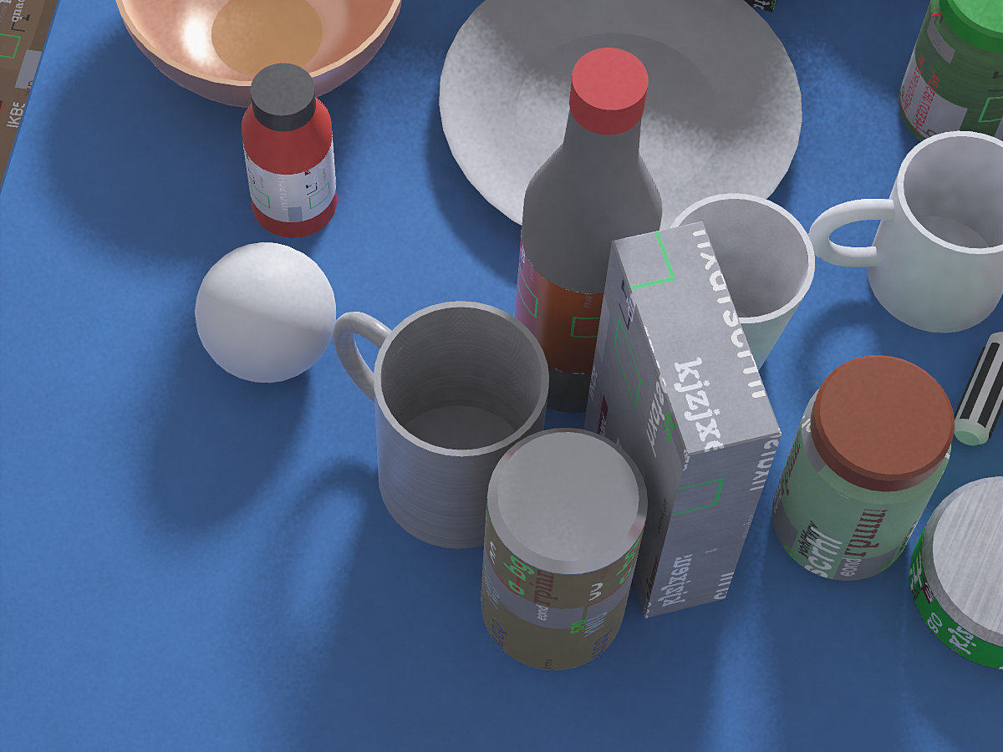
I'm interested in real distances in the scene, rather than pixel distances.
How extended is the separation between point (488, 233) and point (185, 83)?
0.168m

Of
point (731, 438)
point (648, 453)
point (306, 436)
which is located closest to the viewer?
point (731, 438)

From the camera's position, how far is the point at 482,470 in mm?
889

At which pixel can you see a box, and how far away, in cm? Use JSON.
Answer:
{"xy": [681, 412], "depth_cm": 80.4}

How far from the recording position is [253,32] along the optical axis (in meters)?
1.092

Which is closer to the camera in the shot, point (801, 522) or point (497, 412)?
point (801, 522)

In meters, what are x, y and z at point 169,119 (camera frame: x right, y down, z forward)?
(-0.172, -0.133, 1.070)

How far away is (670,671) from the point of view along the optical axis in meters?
0.937

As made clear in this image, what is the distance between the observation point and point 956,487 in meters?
0.985

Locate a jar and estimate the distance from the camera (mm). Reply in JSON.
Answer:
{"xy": [862, 467], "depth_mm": 864}

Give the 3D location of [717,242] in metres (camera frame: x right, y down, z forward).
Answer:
(0.103, -0.064, 0.983)

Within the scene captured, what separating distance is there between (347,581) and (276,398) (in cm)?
10.2

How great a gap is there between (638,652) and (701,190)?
0.250 metres

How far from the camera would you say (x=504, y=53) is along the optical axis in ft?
3.554

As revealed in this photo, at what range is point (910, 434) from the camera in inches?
34.32

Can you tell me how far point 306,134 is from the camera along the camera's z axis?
3.193 feet

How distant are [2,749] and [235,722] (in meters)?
0.102

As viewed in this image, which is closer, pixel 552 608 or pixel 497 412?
pixel 552 608

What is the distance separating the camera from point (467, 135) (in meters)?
1.052
